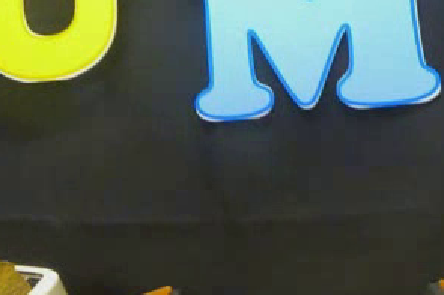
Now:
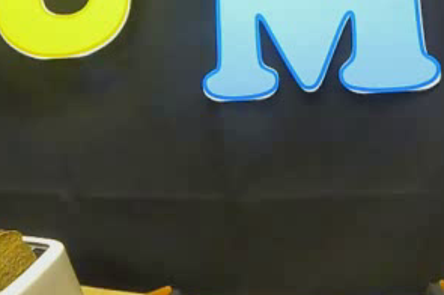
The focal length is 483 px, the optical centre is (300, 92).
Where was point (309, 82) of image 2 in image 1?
[305, 98]
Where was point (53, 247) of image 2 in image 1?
[47, 277]
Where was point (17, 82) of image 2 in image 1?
[2, 106]
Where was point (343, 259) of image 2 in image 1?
[348, 278]
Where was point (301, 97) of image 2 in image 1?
[298, 114]
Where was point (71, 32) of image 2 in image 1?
[56, 53]
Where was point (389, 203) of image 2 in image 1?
[392, 220]
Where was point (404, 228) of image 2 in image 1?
[409, 244]
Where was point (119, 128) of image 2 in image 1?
[110, 151]
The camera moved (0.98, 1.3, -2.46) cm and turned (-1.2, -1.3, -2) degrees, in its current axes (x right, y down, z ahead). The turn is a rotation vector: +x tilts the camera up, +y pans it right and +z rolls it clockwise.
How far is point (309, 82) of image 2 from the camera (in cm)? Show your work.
In image 1: (305, 98)
Lens distortion: small
With the camera's turn undone = (305, 98) rotated by (1.2, 1.3, 2) degrees = (316, 88)
Shift in x = 316 - 309 = 7 px, too small to triangulate
Depth by eye ≈ 67.4 cm
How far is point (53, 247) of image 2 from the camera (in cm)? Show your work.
In image 1: (47, 277)
Lens distortion: too large to triangulate
Depth by eye ≈ 55.5 cm
